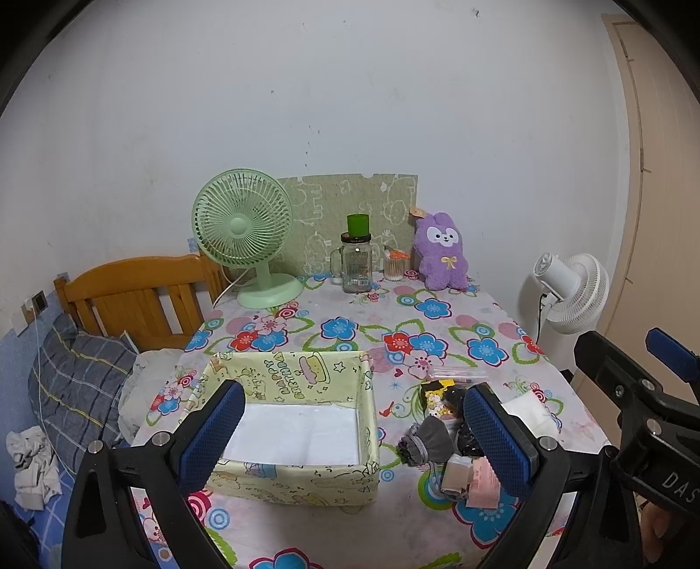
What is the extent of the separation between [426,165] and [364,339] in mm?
513

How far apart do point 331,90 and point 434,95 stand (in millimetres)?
281

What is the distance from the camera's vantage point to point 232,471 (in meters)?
0.184

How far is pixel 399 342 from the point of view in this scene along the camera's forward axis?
0.486 meters

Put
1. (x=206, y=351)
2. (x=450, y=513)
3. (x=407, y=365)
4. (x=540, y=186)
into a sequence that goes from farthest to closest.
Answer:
(x=540, y=186), (x=206, y=351), (x=407, y=365), (x=450, y=513)

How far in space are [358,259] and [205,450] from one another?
58.4cm

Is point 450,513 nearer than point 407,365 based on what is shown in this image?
Yes

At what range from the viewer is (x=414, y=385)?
0.389 metres

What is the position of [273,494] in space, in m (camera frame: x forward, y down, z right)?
(0.211, 0.187, -0.079)

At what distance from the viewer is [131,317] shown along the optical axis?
2.480 ft

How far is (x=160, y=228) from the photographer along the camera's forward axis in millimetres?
659

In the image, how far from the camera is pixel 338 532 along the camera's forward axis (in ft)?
0.661

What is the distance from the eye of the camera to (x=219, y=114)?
1.736 ft

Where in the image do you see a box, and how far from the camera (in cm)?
(306, 475), 18.3 cm

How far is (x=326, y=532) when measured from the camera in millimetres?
201

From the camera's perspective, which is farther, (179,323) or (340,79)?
(179,323)

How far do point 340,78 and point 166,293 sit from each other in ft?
2.770

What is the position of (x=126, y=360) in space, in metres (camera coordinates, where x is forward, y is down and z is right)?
(0.678, 0.190, -0.788)
